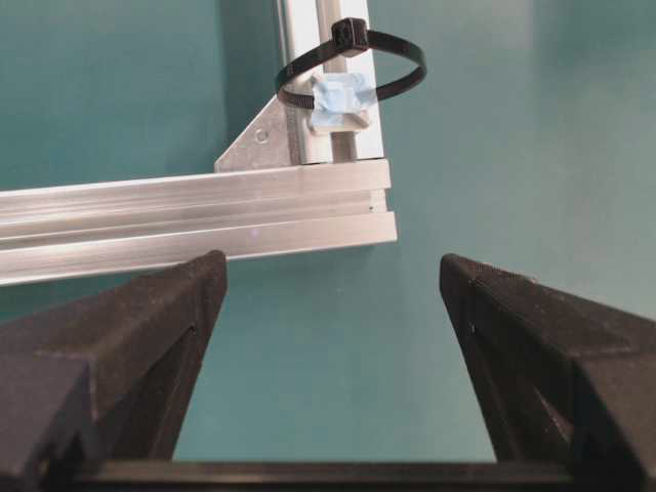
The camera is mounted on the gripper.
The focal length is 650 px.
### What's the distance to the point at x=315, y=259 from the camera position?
about 24.9 cm

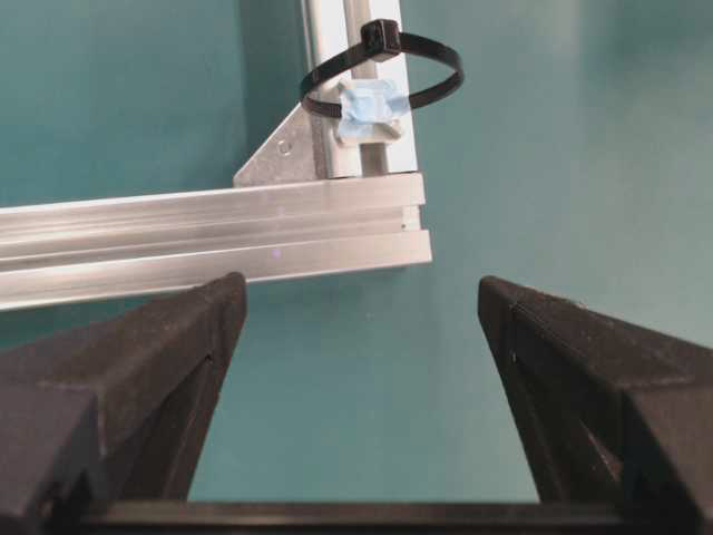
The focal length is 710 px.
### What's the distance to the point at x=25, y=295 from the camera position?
about 20.3 cm

